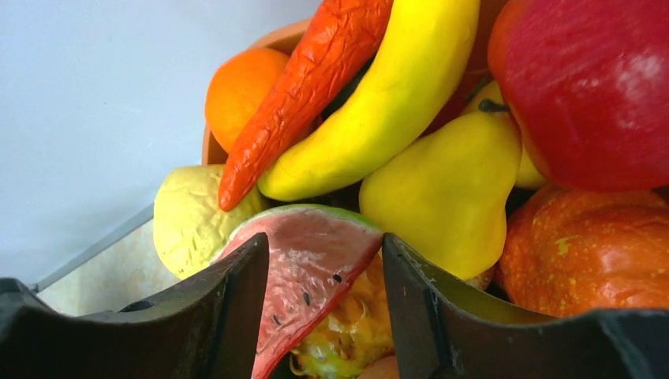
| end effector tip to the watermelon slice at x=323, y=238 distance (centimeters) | 1.1 |
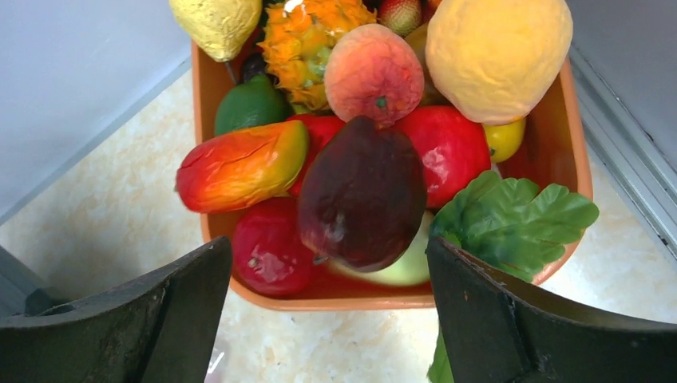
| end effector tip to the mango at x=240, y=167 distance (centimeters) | 10.3 |
